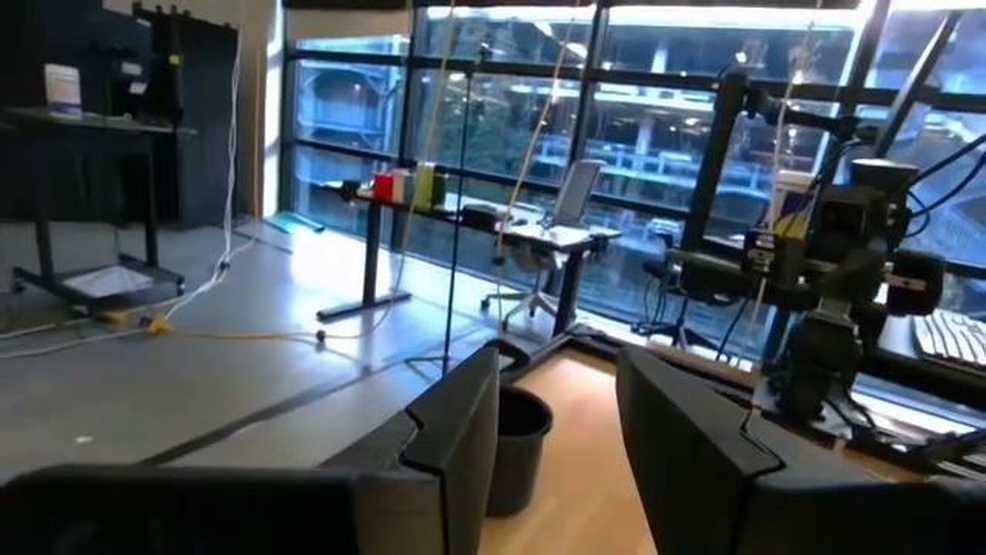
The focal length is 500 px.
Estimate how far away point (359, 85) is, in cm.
387.8
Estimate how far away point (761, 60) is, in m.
2.85
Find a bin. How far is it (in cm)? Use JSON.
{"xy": [526, 413], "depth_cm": 50.9}
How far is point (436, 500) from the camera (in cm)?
5.8
